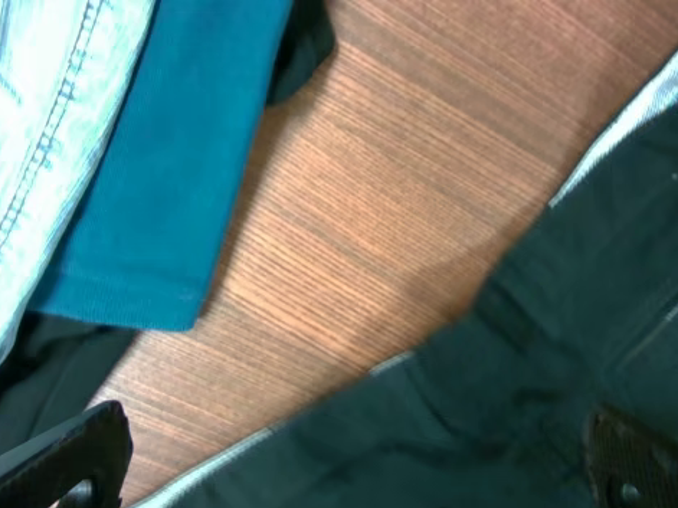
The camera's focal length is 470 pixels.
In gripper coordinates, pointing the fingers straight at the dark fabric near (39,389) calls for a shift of 14.3 centimetres to the left and 7.1 centimetres down.
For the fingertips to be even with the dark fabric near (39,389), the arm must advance 9.0 centimetres.
